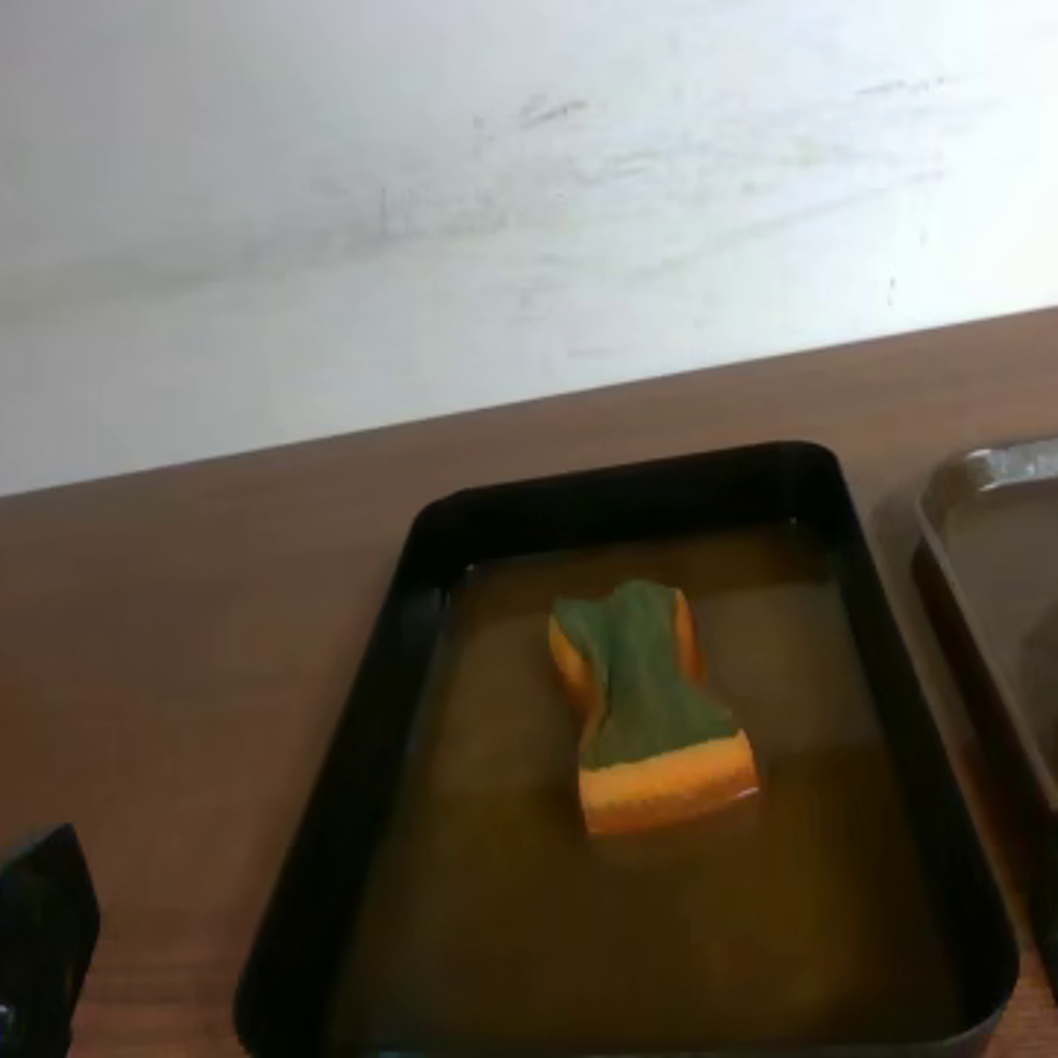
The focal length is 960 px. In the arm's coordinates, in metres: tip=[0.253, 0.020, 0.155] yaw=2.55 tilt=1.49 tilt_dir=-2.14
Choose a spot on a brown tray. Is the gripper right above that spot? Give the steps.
Brown tray: at (1047, 512)
Where the gripper would land: below the image
Gap right in the image ≈ 0.173 m
Gap up in the image ≈ 0.289 m
Image right, in the arm's axes = (cos(yaw), sin(yaw)) = (cos(2.55), sin(2.55)) = (-0.830, 0.558)
Image up, in the arm's axes = (-sin(yaw), cos(yaw)) = (-0.558, -0.830)
Move = gap right × image right + gap up × image up = 0.173 × (-0.830, 0.558) + 0.289 × (-0.558, -0.830) = (-0.305, -0.143) m
Goal = tip + move = (0.253, 0.020) + (-0.305, -0.143) = (-0.052, -0.123) m
Distance to move = √((-0.305)² + (-0.143)²) = 0.337 m
Lined up (within 0.02 m)? 0.337 ≥ 0.02, so no
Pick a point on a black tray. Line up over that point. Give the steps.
Black tray: at (774, 486)
Where the gripper would land: below the image
Gap right in the image ≈ 0.063 m
Gap up in the image ≈ 0.311 m
Image right, in the arm's axes = (cos(yaw), sin(yaw)) = (cos(2.55), sin(2.55)) = (-0.830, 0.558)
Image up, in the arm's axes = (-sin(yaw), cos(yaw)) = (-0.558, -0.830)
Move = gap right × image right + gap up × image up = 0.063 × (-0.830, 0.558) + 0.311 × (-0.558, -0.830) = (-0.226, -0.223) m
Goal = tip + move = (0.253, 0.020) + (-0.226, -0.223) = (0.027, -0.203) m
Distance to move = √((-0.226)² + (-0.223)²) = 0.317 m
Already lined up (within 0.02 m)? 0.317 ≥ 0.02, so no
